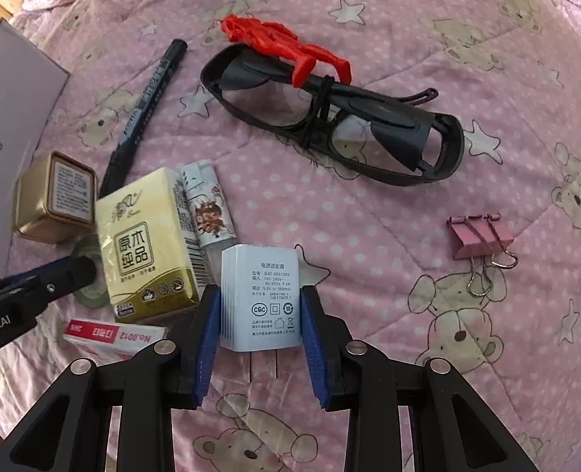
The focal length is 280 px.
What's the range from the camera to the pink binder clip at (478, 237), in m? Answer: 0.121 m
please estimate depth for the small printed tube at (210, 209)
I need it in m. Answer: 0.141 m
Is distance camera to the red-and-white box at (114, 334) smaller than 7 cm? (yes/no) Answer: no
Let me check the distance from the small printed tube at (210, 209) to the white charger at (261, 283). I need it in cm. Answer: 5.3 cm
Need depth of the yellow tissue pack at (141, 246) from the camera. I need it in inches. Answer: 5.0 in
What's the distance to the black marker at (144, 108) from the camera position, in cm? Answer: 16.2 cm
